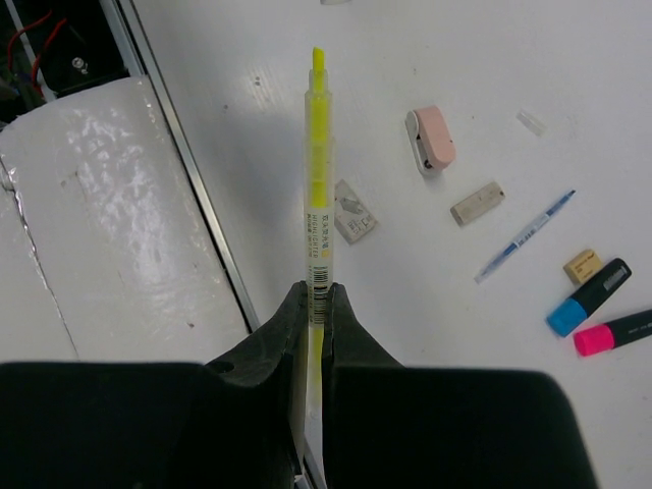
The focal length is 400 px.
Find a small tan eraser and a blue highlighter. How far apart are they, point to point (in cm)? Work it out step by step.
Small tan eraser: at (582, 266), depth ≈ 40.8 cm
Blue highlighter: at (589, 297), depth ≈ 40.4 cm
Difference across the image ≈ 3.2 cm
Depth difference = 40.8 − 40.4 = 0.4 cm
Straight-line distance = √(difference across the image² + depth difference²) = √(3.2² + 0.4²) = 3.2 cm
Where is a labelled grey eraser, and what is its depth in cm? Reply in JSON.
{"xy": [356, 212], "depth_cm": 37.9}
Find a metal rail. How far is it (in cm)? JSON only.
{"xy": [213, 218], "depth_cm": 37.9}
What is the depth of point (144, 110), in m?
0.366
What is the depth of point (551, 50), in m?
0.432
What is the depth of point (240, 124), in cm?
38.4
